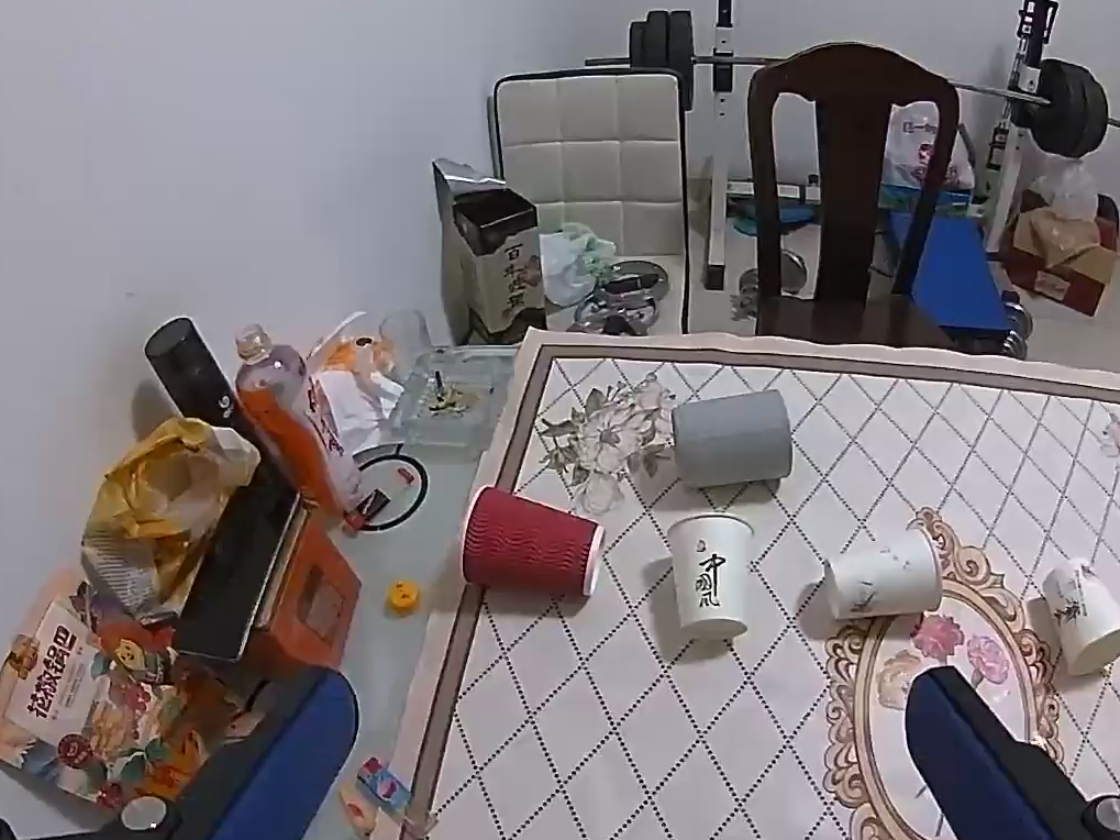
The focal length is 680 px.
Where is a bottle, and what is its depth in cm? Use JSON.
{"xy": [280, 399], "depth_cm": 53.9}
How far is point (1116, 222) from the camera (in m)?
1.901
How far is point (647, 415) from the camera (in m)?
0.729
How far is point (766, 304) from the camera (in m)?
1.398
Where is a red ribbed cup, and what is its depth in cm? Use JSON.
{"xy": [519, 543], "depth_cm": 55.0}
